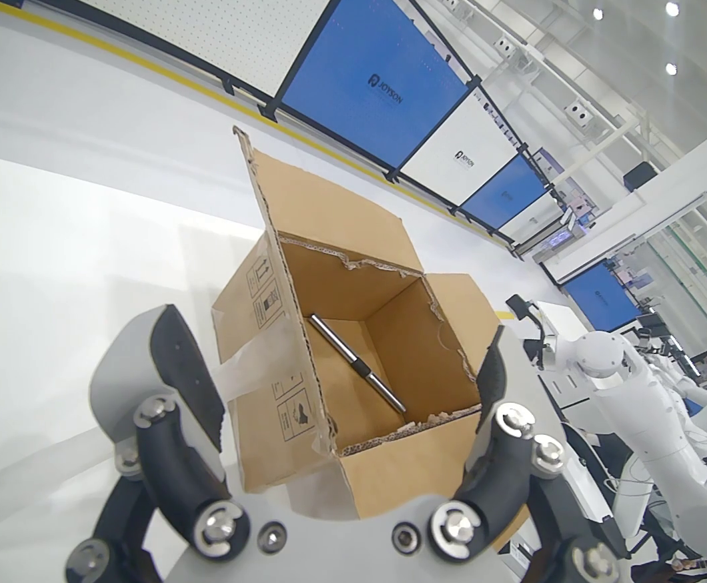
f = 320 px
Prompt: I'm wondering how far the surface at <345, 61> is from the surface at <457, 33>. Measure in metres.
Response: About 3.29 metres.

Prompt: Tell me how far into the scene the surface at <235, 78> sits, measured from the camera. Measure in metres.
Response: About 2.08 metres.

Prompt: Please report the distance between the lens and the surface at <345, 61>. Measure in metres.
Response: About 2.26 metres.

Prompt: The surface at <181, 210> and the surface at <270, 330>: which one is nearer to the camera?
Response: The surface at <270, 330>.

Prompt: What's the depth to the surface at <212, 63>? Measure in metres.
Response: About 1.96 metres.

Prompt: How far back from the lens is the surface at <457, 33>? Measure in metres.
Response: About 4.48 metres.

